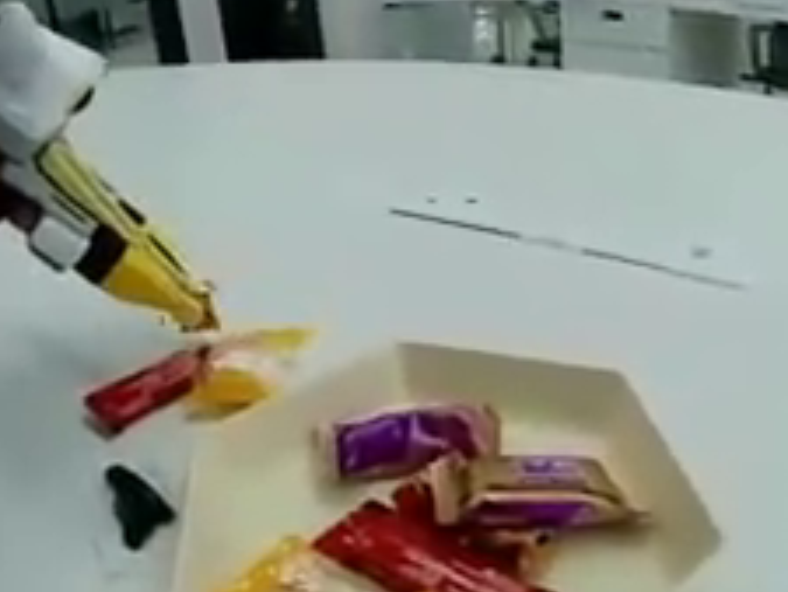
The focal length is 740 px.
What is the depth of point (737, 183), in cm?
60.9
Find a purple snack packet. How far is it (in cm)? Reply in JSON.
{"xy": [383, 446], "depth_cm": 31.9}
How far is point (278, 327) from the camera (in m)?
0.470
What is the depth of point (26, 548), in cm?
31.7
